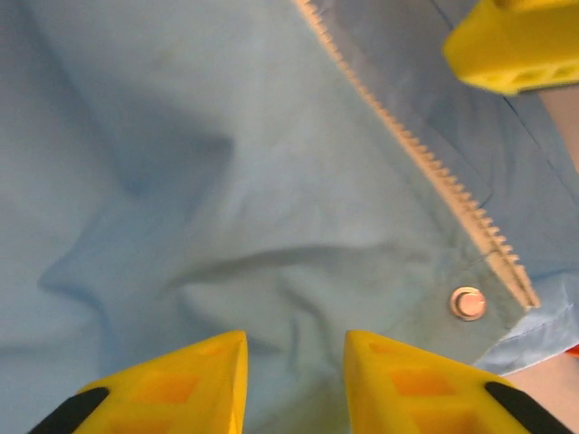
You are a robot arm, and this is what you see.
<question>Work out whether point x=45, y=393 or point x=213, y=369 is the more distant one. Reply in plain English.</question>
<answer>I'd go with point x=45, y=393.</answer>
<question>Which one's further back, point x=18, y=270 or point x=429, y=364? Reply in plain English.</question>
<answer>Point x=18, y=270.</answer>
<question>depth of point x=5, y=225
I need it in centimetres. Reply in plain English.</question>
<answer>About 13.2 centimetres.</answer>
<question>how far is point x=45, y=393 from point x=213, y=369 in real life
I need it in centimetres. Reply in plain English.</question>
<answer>Straight line: 10.2 centimetres.</answer>
